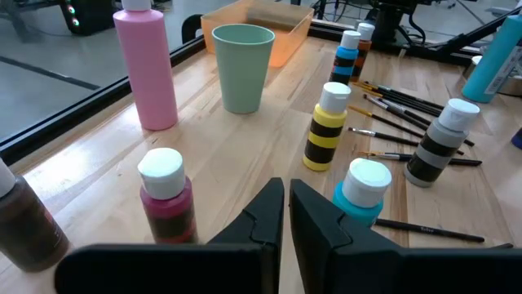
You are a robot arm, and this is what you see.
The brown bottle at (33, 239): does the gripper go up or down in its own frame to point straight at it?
You'd move down.
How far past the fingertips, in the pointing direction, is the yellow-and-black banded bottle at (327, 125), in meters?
0.169 m more.
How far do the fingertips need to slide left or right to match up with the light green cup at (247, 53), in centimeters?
From here, 3.0 cm left.
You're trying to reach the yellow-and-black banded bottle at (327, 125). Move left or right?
Right, as far as I can tell.
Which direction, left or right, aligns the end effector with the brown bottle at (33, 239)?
Hmm, left.
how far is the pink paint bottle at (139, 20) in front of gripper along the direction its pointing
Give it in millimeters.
Roughly 195 mm.
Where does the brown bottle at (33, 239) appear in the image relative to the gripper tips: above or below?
The brown bottle at (33, 239) appears below the gripper tips in the image.
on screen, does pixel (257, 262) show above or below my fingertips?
Pixel (257, 262) appears below the fingertips in the picture.
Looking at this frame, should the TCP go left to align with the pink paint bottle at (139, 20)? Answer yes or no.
yes
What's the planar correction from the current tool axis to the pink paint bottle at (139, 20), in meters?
Go 0.135 m left and 0.087 m up.
